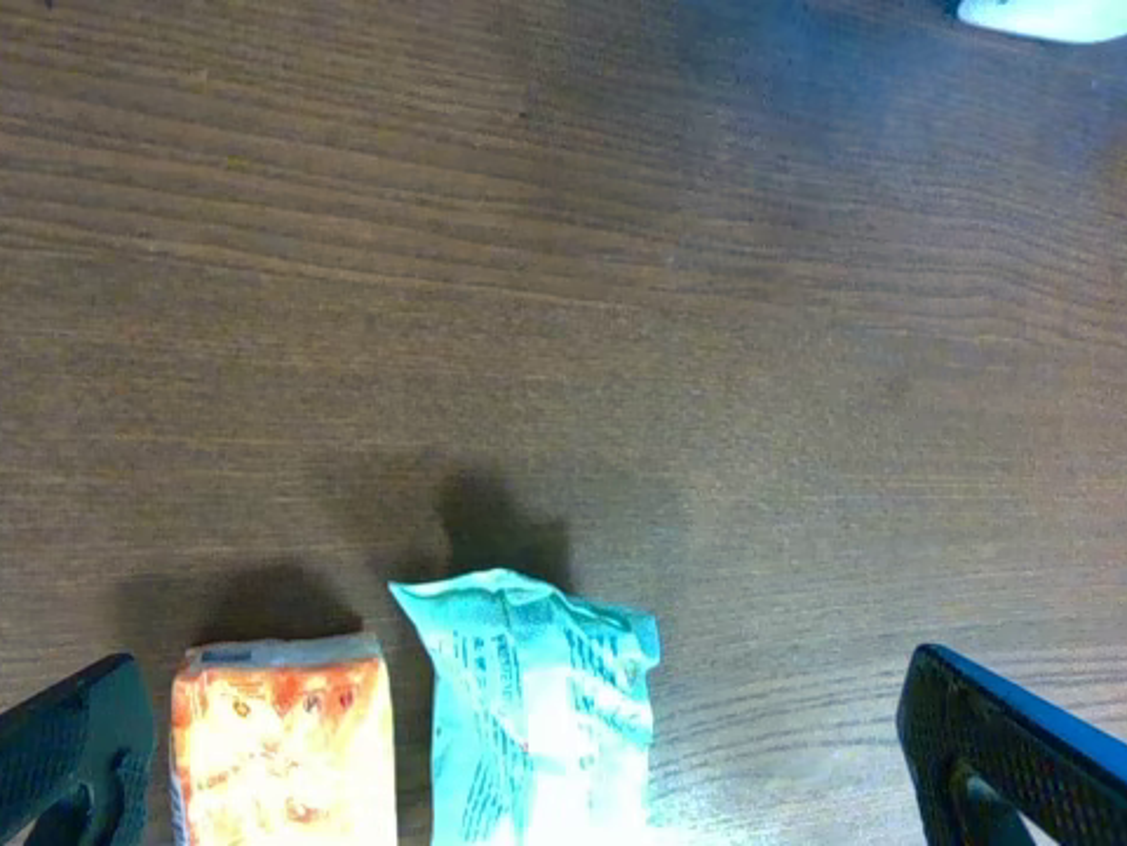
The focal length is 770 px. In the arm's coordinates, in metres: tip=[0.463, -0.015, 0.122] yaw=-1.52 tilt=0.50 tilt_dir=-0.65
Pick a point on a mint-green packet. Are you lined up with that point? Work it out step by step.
Mint-green packet: at (545, 656)
Going straight down, the gripper lands at: (374, 507)
Offset right in the image ≈ 0.036 m
Offset up in the image ≈ -0.032 m
Image right, in the arm's axes = (cos(yaw), sin(yaw)) = (cos(-1.52), sin(-1.52)) = (0.051, -0.999)
Image up, in the arm's axes = (-sin(yaw), cos(yaw)) = (0.999, 0.051)
Move = offset right × image right + offset up × image up = 0.036 × (0.051, -0.999) + (-0.032) × (0.999, 0.051) = (-0.030, -0.038) m
Goal = tip + move = (0.463, -0.015) + (-0.030, -0.038) = (0.433, -0.053) m
Distance to move = √((-0.030)² + (-0.038)²) = 0.048 m
Lined up (within 0.02 m)? 0.048 ≥ 0.02, so no
